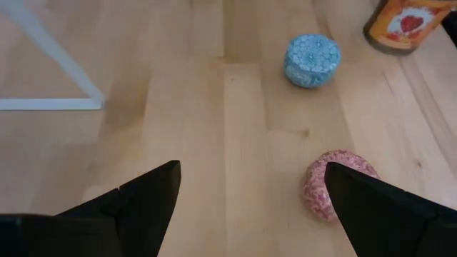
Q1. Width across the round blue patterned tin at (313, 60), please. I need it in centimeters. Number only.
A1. 6.3

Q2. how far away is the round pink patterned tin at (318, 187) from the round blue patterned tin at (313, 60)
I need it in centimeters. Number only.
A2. 14.5

